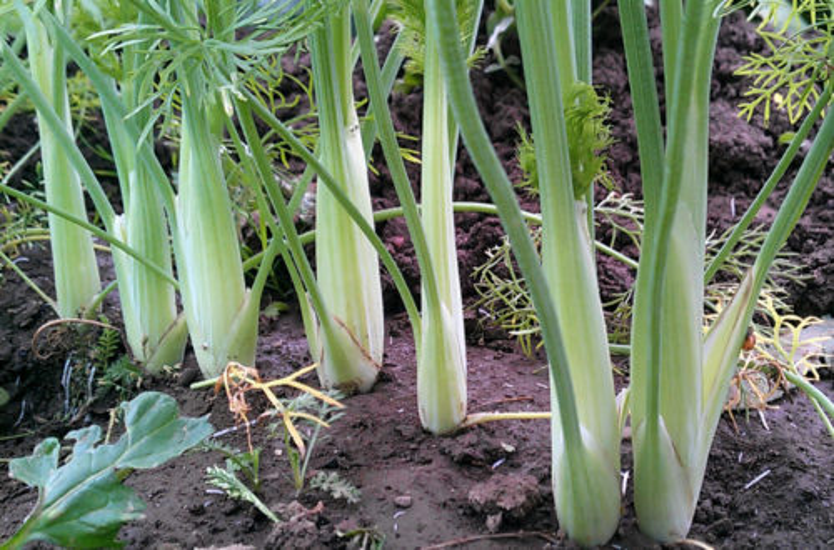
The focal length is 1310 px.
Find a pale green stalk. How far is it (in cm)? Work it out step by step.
Pixel: (444, 265)
Endpoints: (431, 25), (444, 432)
Size in the image = √((444 − 431)² + (432 − 25)²) = 407 px
Actual size ≈ 22.0 cm
Distance from the camera = focal length × actual size / size in the image = 1310 × 22.0 / 407 = 70.8 cm
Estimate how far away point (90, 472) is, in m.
0.61
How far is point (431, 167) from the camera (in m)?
0.72
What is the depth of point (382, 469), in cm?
68.2
